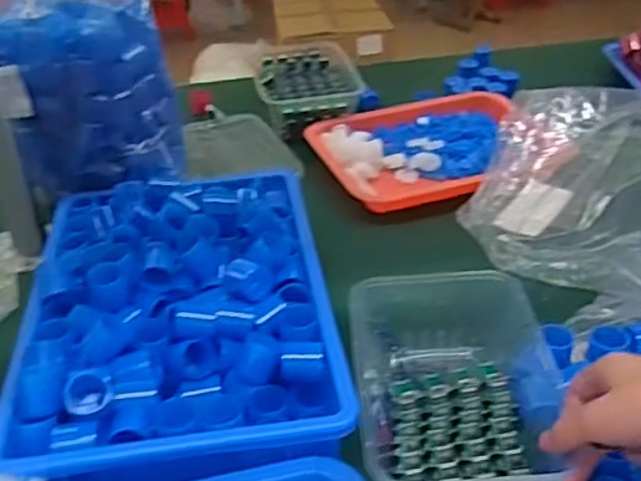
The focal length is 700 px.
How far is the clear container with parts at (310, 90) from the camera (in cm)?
100.9
